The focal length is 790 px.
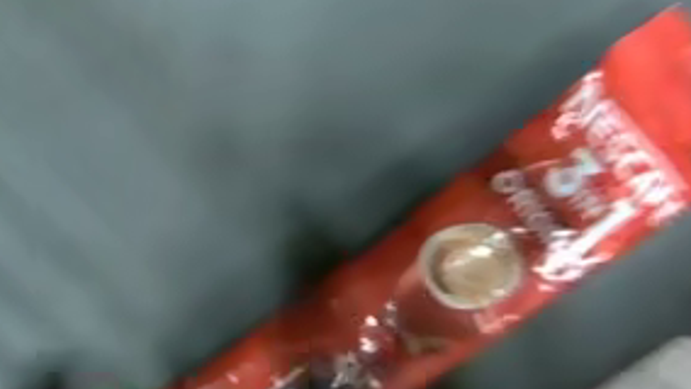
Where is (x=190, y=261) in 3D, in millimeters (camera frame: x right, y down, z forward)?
(-29, 12, 146)

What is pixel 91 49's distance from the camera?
5.12 inches

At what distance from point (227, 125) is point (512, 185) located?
0.162ft

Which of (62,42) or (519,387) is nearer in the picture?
(62,42)

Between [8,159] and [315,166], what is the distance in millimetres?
55

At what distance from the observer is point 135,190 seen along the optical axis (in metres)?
0.140

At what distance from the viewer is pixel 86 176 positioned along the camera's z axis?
0.138 m

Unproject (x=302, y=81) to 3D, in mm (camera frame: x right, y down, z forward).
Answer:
(-8, -19, 135)

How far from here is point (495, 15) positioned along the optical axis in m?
0.134

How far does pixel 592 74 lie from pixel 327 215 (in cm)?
5.0

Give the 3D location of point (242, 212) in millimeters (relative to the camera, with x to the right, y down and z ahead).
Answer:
(-19, 3, 143)

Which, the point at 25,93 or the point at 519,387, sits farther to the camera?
the point at 519,387

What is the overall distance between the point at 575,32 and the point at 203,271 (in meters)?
0.076

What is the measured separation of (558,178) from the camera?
0.141 meters

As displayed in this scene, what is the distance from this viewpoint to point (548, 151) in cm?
14.0

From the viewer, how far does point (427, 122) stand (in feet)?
0.460

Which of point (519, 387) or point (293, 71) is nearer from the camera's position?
point (293, 71)

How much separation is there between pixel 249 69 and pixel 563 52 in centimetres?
5.2

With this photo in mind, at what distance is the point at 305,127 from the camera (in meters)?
0.138

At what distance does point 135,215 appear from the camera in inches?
5.57

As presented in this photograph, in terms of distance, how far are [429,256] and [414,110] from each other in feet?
0.083
